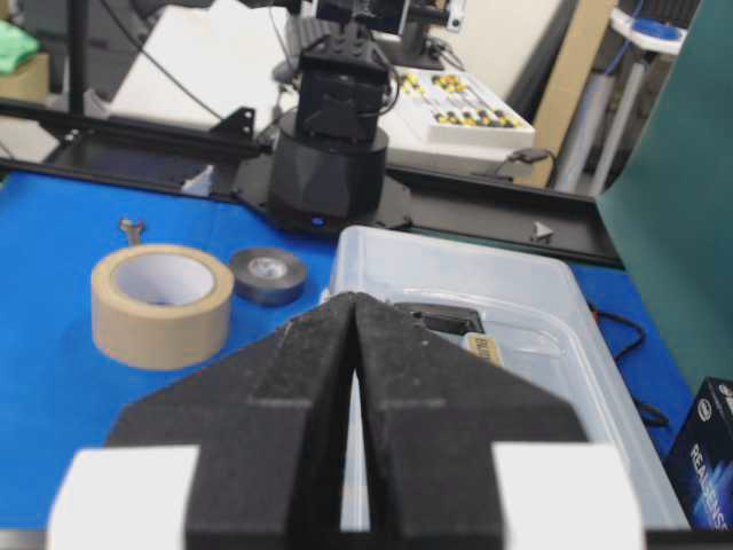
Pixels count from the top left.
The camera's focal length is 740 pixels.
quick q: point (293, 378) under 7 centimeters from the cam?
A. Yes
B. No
B
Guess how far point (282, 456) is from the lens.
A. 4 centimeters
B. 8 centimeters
B
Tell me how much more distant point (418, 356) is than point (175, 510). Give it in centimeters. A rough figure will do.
4 centimeters
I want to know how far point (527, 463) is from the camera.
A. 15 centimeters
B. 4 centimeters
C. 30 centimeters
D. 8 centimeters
D
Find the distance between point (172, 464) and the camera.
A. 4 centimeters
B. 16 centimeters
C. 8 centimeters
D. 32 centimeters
C
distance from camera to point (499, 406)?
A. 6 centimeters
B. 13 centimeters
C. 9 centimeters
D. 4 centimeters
C
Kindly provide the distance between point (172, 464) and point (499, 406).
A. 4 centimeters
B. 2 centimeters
A
